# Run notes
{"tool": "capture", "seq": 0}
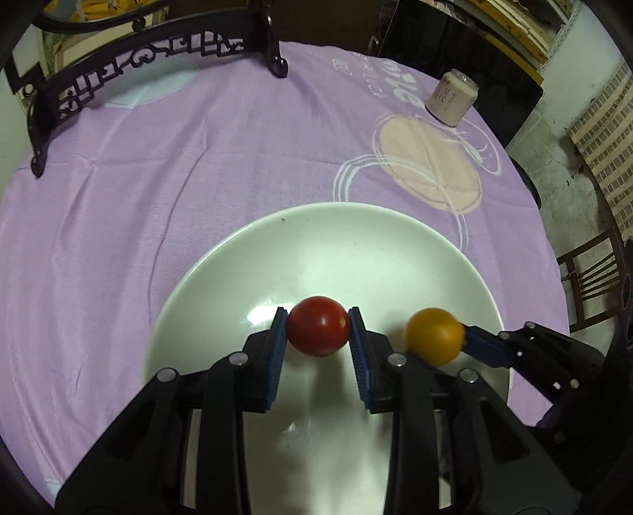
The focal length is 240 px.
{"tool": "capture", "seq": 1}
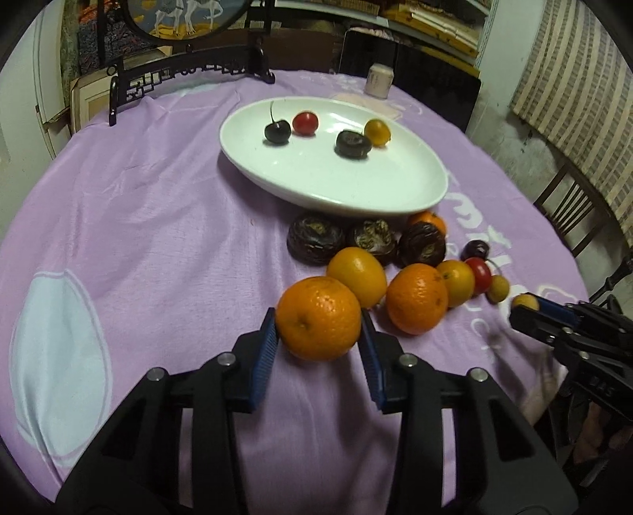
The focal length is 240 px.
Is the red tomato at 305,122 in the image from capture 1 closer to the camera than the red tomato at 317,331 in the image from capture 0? No
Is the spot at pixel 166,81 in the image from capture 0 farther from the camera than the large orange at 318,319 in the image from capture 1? Yes
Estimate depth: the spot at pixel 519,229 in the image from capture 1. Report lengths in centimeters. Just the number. 26.4
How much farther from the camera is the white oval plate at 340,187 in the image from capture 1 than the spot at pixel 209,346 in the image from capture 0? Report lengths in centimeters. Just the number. 10.4
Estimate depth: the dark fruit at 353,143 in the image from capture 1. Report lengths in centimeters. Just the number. 25.3
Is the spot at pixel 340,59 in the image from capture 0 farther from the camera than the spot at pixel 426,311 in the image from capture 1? Yes
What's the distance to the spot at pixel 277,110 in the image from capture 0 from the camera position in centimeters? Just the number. 24.0
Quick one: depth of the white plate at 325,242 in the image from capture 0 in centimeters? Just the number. 16.2
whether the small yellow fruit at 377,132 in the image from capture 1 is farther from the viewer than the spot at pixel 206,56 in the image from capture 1 No
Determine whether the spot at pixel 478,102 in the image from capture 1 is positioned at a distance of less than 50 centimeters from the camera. No
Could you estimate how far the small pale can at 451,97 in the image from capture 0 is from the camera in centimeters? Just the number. 27.8
